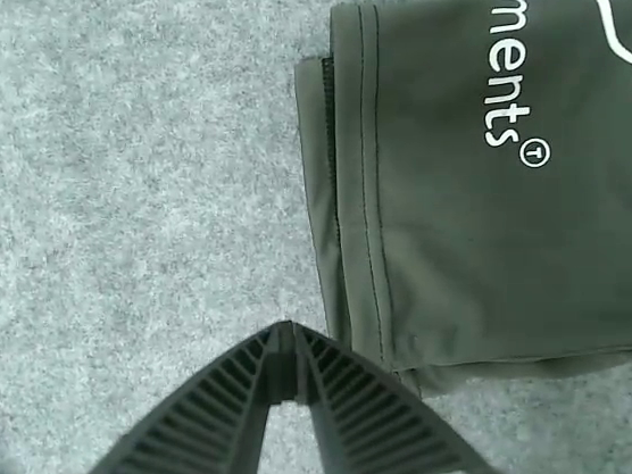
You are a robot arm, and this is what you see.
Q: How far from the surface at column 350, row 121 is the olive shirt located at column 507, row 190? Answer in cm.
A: around 7.2 centimeters
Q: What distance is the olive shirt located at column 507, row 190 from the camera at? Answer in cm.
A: around 21.5 centimeters
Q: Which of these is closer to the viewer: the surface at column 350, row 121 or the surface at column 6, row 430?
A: the surface at column 350, row 121
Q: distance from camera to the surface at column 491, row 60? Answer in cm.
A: around 20.3 centimeters
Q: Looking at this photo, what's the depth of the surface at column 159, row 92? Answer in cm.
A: around 23.0 centimeters
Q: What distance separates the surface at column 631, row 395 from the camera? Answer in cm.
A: around 22.7 centimeters
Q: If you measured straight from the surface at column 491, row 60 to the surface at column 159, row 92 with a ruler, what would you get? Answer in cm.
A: around 14.1 centimeters
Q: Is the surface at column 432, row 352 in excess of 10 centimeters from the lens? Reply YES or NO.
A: YES
